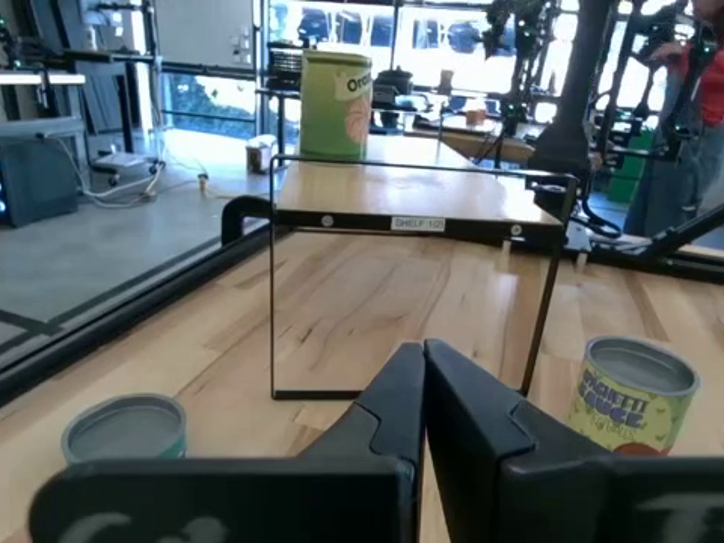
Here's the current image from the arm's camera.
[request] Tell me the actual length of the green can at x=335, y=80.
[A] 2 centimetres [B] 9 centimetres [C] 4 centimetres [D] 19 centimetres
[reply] B
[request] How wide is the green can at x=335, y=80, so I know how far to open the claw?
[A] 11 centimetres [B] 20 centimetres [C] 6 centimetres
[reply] C
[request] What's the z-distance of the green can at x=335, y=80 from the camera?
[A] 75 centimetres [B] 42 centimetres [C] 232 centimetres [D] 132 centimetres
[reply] B
